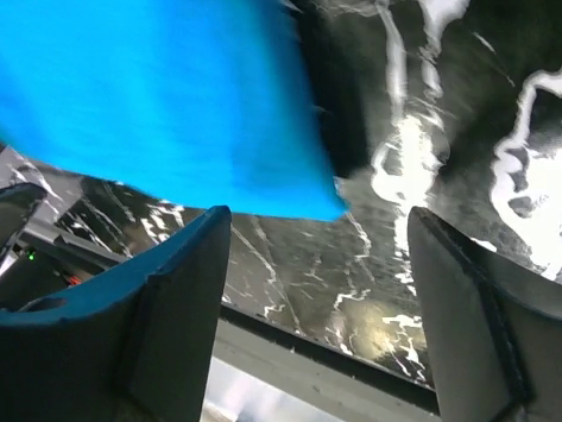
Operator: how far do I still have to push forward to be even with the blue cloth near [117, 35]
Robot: 3.2cm
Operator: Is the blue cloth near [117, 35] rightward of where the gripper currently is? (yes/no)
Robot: no
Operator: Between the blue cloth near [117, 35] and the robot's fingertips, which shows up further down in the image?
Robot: the robot's fingertips
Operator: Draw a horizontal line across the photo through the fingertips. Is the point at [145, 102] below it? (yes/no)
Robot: no
